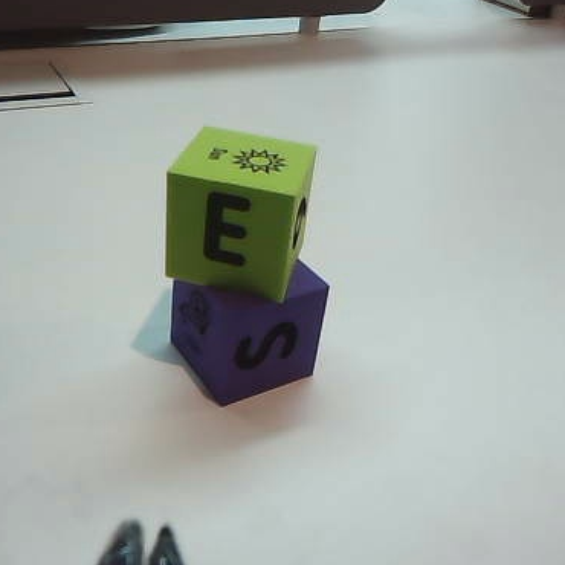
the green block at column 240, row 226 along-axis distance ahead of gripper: 7.1 in
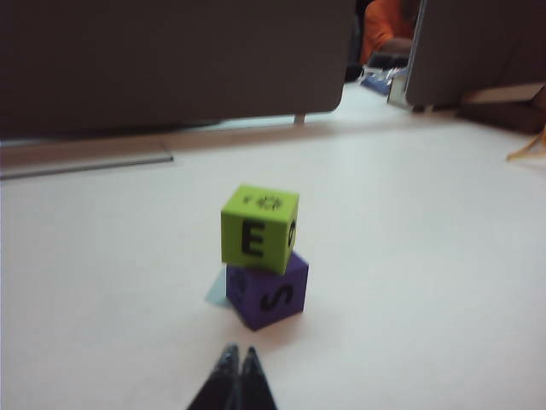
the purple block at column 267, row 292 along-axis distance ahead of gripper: 6.5 in
